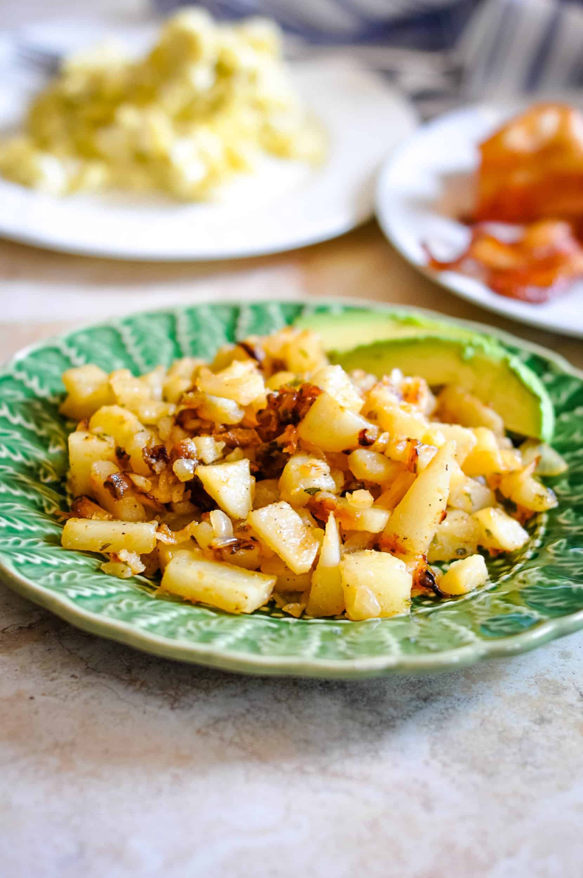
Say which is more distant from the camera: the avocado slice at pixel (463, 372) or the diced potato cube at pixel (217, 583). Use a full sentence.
Checking the avocado slice at pixel (463, 372) against the diced potato cube at pixel (217, 583), the farther from the camera turns out to be the avocado slice.
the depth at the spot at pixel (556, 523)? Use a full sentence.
The image puts the spot at pixel (556, 523) at a depth of 43.2 cm.
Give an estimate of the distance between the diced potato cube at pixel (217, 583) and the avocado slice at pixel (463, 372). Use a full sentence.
Going straight from the diced potato cube at pixel (217, 583) to the avocado slice at pixel (463, 372) covers 13.1 cm.
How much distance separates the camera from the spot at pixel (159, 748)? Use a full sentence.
The distance from the camera to the spot at pixel (159, 748) is 36.9 cm.
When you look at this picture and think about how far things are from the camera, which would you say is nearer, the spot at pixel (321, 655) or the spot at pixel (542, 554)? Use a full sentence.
Weighing the spot at pixel (321, 655) against the spot at pixel (542, 554) for camera distance, the nearer is the spot at pixel (321, 655).
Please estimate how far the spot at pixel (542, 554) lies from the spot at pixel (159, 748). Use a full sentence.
The distance separating the spot at pixel (542, 554) and the spot at pixel (159, 748) is roughly 13.4 cm.
